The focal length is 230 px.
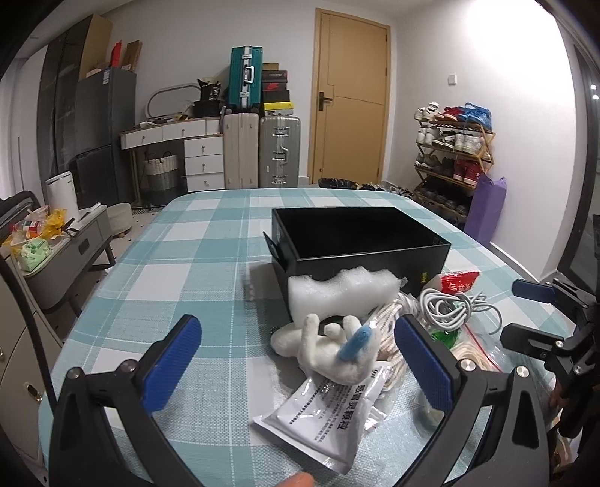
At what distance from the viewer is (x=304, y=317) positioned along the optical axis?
0.164 metres

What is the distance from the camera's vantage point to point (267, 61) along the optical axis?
172.5 centimetres

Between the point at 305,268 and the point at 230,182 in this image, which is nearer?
the point at 305,268

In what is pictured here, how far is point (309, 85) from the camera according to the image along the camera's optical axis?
1.952 m

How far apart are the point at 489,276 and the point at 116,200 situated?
2474 mm

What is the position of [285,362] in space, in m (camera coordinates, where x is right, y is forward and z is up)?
(-0.010, 0.169, -0.091)

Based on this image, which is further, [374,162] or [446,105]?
[374,162]

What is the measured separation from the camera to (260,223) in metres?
0.416

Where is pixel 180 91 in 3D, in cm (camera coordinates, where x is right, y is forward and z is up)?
(-113.8, 162.0, 153.0)

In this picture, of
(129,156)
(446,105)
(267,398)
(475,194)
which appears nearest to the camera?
(267,398)

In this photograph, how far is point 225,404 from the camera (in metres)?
0.130

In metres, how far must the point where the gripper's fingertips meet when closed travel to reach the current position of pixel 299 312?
0.034

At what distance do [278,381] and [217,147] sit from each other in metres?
1.935

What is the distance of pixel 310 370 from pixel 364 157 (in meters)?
2.726

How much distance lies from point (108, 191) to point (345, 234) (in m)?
2.289

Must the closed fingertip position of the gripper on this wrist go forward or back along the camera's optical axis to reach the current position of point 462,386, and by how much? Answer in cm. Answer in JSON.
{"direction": "back", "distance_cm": 7.7}

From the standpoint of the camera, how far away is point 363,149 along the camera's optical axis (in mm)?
2428

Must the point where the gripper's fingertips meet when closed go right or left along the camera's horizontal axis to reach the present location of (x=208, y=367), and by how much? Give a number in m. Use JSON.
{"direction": "left", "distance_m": 0.072}

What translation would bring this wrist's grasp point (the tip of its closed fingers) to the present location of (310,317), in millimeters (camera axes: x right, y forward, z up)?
(8, 17, -10)

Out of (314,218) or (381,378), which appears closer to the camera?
(381,378)

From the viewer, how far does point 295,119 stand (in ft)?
5.554

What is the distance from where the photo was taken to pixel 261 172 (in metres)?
1.885

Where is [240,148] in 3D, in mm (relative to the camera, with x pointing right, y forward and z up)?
(-485, 1740, 837)

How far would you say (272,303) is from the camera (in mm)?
232

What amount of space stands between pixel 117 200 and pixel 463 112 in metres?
2.924

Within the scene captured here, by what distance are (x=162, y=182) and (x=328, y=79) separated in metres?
1.953

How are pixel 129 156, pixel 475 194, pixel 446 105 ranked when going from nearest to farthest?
1. pixel 475 194
2. pixel 446 105
3. pixel 129 156
